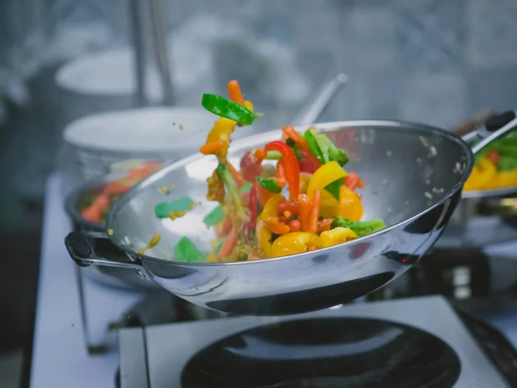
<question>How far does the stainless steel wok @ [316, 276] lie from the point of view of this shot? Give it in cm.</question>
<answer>Roughly 89.8 cm.</answer>
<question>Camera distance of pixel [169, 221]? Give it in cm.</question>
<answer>I'd estimate 105.8 cm.</answer>
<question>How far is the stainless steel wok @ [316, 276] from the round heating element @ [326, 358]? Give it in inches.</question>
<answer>About 5.8 in apart.</answer>
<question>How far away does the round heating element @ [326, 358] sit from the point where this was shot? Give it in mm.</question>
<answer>Around 1018 mm.</answer>
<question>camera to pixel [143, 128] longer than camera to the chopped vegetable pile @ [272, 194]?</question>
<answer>Yes</answer>
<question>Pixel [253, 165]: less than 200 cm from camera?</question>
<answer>Yes</answer>
